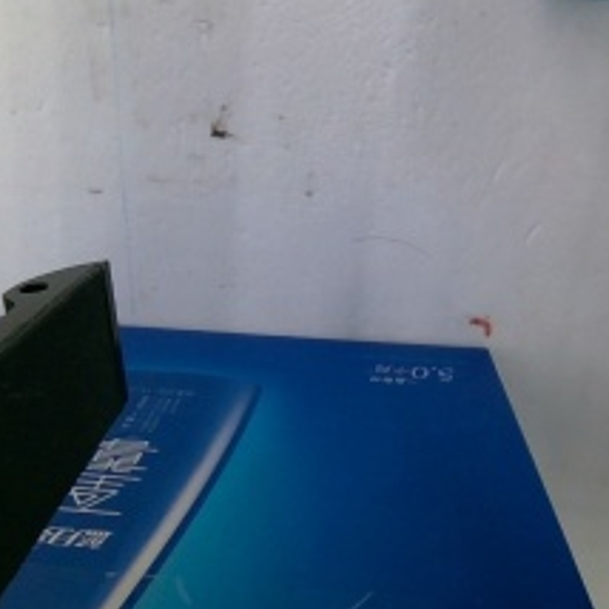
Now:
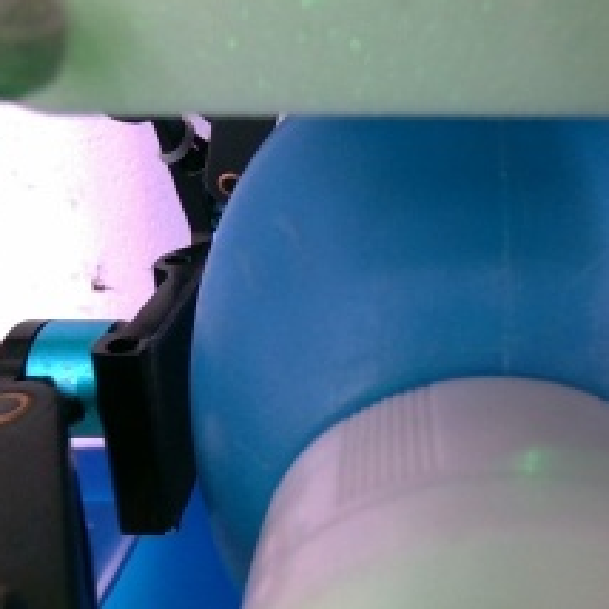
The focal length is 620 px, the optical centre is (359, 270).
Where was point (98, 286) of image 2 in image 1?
[218, 131]
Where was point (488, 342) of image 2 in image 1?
out of view
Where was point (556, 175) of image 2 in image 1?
out of view
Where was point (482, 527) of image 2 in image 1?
out of view
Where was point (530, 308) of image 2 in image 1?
out of view
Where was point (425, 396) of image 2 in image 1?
out of view
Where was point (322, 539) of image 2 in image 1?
out of view
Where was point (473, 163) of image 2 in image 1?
out of view
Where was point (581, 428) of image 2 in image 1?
out of view
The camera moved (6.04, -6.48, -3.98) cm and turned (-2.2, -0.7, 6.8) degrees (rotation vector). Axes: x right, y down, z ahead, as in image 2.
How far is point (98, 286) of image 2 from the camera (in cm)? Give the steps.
In image 1: (218, 131)
Lens distortion: small
Corrected for the turn = (218, 131) rotated by (2.2, 0.7, -6.8) degrees = (208, 124)
Parallax in y = 124 - 286 = -162 px
Pixels from centre = 124 - 270 = -146 px
Depth = (focal length × move down - pixels from centre × move ahead) / parallax = (620 × (-6.48) - (-146) × (-3.98)) / (-162) = (-4017.6 - 581.08) / (-162) = -4598.68 / (-162) = 28.4 cm
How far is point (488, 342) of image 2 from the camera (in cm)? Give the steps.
In image 1: out of view, so can't triangulate
Depth by eye ≈ 7.2 cm
